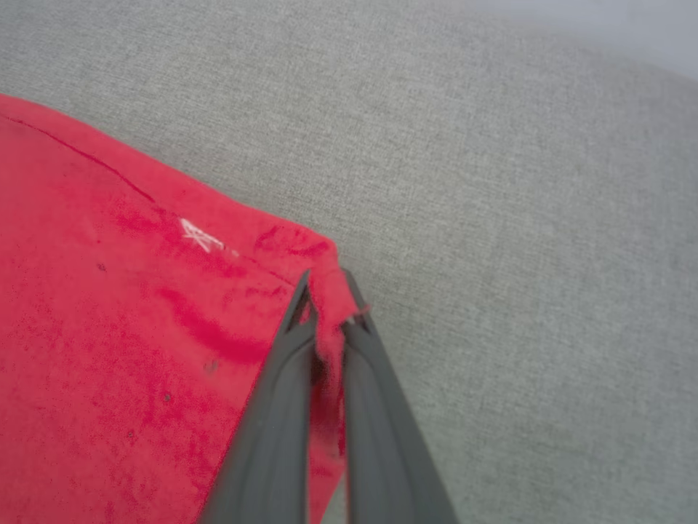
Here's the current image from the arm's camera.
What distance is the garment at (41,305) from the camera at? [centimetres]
14.2 cm or so.
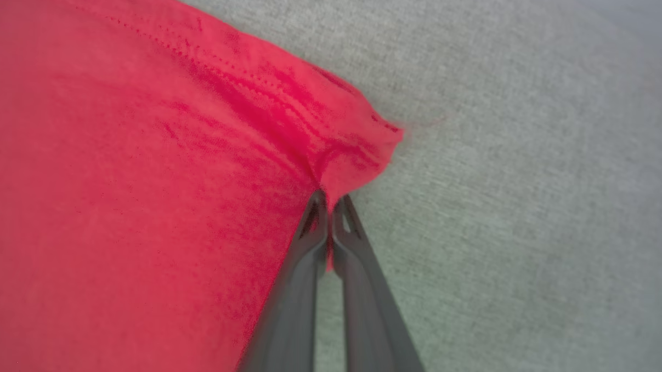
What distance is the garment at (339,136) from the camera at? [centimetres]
9.8 cm or so.
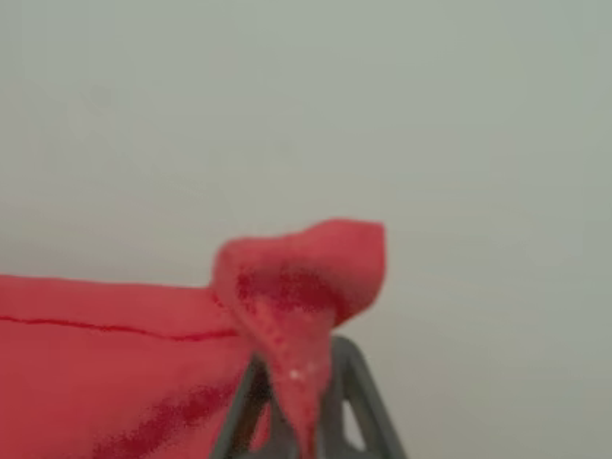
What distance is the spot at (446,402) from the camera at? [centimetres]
23.2 cm or so.
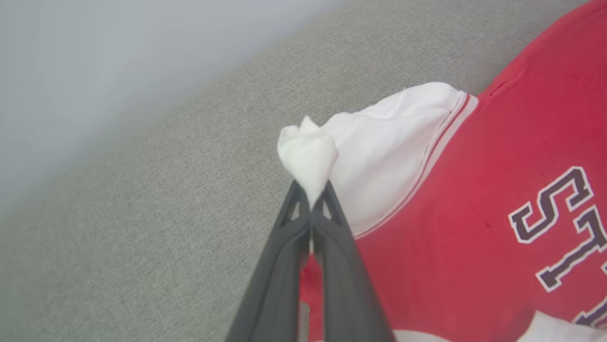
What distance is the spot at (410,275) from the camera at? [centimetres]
18.5 cm or so.
